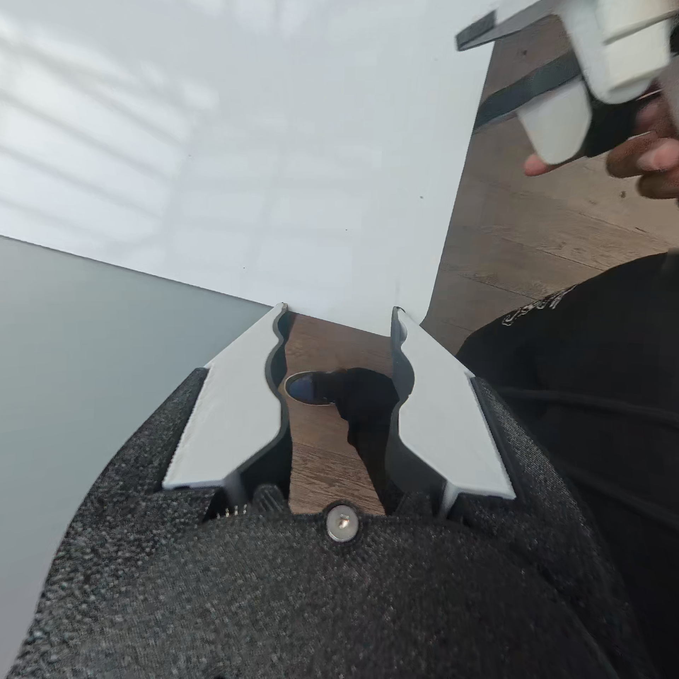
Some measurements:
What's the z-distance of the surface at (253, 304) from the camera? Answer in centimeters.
15.5 centimeters

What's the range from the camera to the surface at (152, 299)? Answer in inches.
5.9 inches

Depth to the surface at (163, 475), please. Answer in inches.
2.5 inches

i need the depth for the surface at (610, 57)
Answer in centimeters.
11.6 centimeters

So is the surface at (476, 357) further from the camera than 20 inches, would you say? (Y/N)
N

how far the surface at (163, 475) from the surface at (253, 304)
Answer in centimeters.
10.4 centimeters

